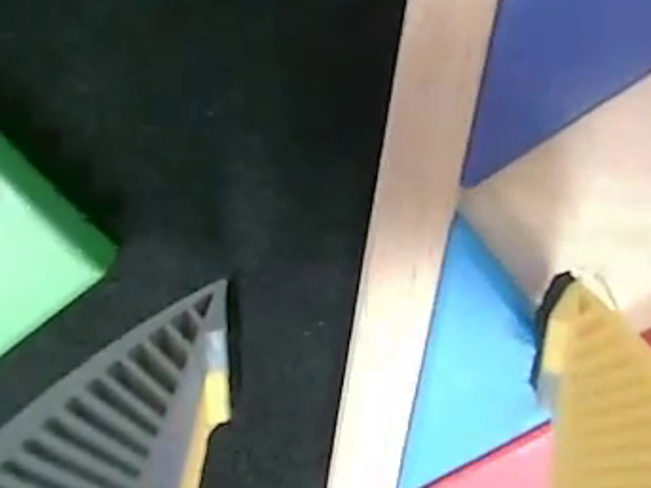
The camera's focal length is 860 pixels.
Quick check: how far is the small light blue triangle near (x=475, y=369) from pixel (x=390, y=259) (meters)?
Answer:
Around 0.022 m, point to point.
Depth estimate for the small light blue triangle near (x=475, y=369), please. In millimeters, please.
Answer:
Depth: 132 mm.
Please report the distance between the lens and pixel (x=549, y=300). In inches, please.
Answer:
Pixel (x=549, y=300) sits about 4.8 in away.
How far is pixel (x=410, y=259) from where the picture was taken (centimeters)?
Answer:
About 12.5 cm.
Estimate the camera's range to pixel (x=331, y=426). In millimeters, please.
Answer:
It's roughly 146 mm from the lens.
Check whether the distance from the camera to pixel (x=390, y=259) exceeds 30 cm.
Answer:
no
